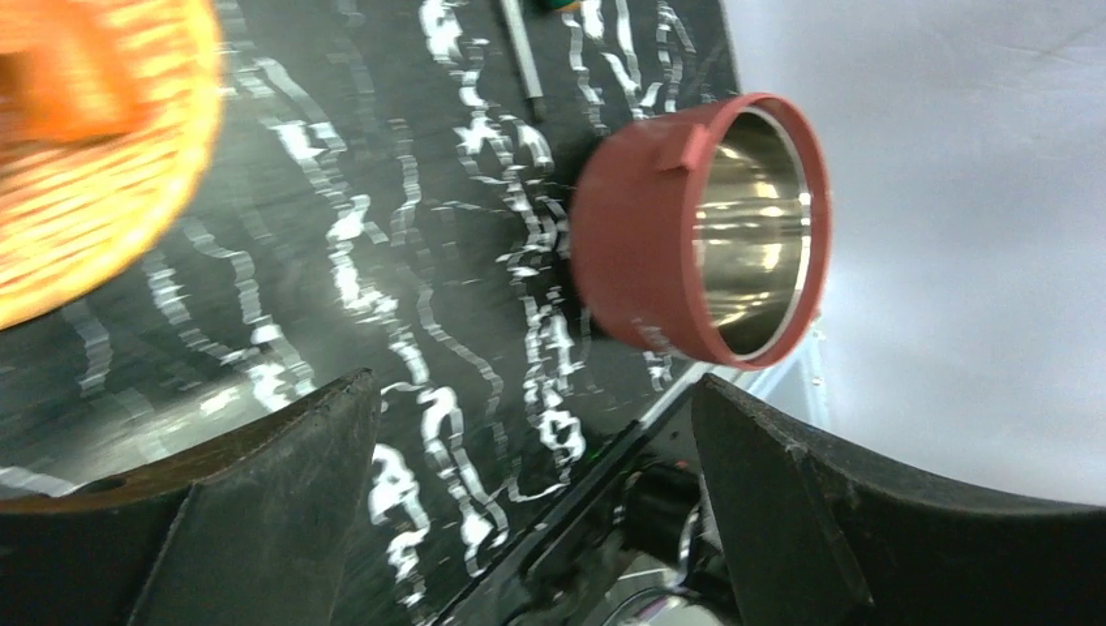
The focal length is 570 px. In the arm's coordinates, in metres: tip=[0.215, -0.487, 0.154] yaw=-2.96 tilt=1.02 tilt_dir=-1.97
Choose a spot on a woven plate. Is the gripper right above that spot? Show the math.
Woven plate: at (94, 196)
Going straight down, the gripper lands at: (335, 340)
Gap right in the image ~ -0.083 m
Gap up in the image ~ 0.054 m
Image right, in the arm's axes = (cos(yaw), sin(yaw)) = (cos(-2.96), sin(-2.96)) = (-0.984, -0.181)
Image up, in the arm's axes = (-sin(yaw), cos(yaw)) = (0.181, -0.984)
Move = gap right * image right + gap up * image up = -0.083 * (-0.984, -0.181) + 0.054 * (0.181, -0.984) = (0.091, -0.038) m
Goal = tip + move = (0.215, -0.487) + (0.091, -0.038) = (0.306, -0.525) m
Length of the move = sqrt(0.091**2 + (-0.038)**2) = 0.099 m
Lined up (within 0.02 m)? 0.099 >= 0.02, so no
